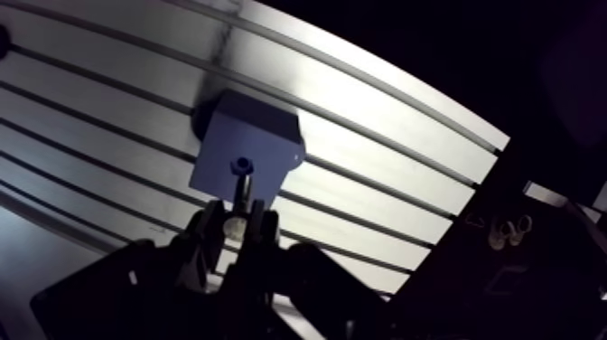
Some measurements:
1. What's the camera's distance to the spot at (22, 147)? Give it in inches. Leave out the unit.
13
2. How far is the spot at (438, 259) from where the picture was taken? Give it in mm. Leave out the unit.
1746
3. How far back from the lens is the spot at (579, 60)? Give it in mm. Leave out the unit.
901
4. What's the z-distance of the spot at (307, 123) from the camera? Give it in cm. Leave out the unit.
34
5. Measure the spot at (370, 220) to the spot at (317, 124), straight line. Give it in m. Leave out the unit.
0.14
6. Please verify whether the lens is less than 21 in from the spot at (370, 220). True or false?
True.
